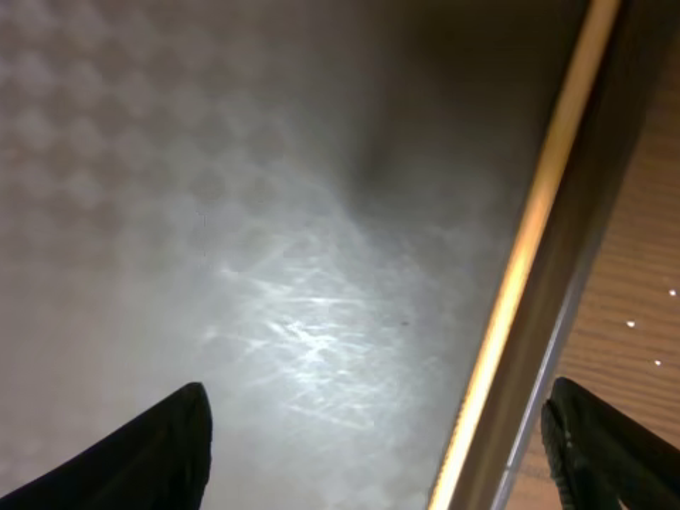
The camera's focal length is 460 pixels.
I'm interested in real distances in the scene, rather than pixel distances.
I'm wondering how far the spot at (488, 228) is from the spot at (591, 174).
About 3.6 cm apart.
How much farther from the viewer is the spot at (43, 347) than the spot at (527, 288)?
My estimate is 3.4 cm.
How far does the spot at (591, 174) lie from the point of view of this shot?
Somewhere near 13.9 cm.
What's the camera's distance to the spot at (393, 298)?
Estimated at 16.0 cm.
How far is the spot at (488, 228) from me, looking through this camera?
About 14.8 cm from the camera.
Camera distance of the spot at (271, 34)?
It's about 14.1 cm away.
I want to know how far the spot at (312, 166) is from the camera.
15.0 cm.
